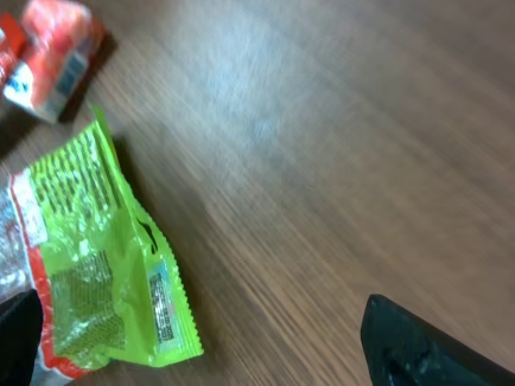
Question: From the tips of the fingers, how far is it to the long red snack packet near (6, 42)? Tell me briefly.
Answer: roughly 0.222 m

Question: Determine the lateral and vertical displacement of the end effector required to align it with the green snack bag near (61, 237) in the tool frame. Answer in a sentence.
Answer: The gripper should go 0.080 m to the left and 0.053 m down.

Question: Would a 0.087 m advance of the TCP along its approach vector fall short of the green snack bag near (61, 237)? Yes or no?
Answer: yes

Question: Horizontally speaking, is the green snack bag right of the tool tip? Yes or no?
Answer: no

